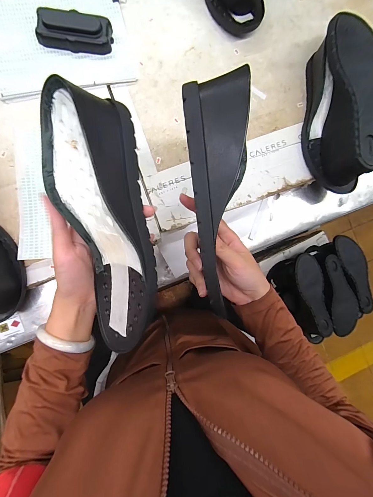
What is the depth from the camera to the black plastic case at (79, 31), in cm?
37.6
